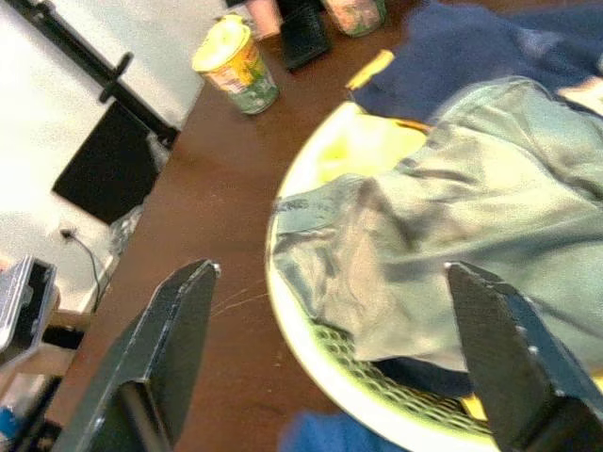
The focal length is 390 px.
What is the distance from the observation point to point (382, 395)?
202 mm

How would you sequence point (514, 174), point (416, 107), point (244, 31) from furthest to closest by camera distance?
point (244, 31)
point (416, 107)
point (514, 174)

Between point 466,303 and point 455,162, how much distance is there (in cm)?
12.9

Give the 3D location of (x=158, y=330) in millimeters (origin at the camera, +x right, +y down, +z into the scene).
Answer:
(-29, 21, 75)

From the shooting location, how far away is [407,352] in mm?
183

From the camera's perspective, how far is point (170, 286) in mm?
90

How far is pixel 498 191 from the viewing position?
7.27 inches

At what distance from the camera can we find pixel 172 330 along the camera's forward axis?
78mm

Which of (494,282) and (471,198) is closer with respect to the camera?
(494,282)

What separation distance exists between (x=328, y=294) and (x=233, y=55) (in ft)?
1.34

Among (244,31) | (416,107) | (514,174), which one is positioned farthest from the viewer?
(244,31)

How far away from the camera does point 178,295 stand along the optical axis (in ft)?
0.28

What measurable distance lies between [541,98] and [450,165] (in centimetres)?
6.2

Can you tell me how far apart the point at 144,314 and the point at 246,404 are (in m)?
0.33

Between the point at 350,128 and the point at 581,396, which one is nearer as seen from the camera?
the point at 581,396

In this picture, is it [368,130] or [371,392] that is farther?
[368,130]

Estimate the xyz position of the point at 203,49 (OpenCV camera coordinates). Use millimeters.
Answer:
(-151, -259, 566)

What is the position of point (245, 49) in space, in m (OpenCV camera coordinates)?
(-0.083, -0.242, 0.530)

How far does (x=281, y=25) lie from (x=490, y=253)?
2.182 feet

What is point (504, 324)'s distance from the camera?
0.266 feet

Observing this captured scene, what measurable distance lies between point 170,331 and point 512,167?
17.7cm

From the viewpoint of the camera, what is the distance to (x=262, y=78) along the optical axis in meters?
0.58

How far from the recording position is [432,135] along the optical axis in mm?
236
